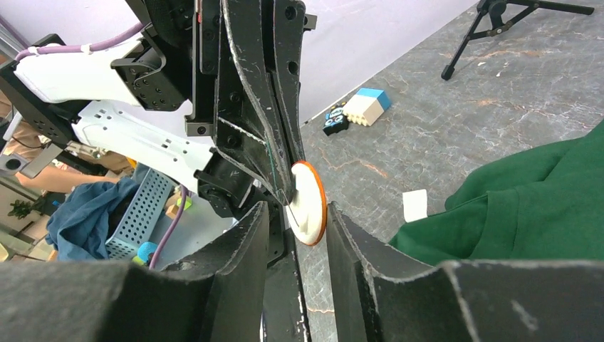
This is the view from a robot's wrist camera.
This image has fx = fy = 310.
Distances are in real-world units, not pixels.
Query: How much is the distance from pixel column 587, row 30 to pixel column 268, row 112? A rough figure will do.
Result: 19 inches
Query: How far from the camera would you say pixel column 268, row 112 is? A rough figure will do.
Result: 7 inches
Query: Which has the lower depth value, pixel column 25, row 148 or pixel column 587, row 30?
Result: Pixel column 587, row 30
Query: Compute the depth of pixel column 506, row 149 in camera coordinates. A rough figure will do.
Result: 14 inches
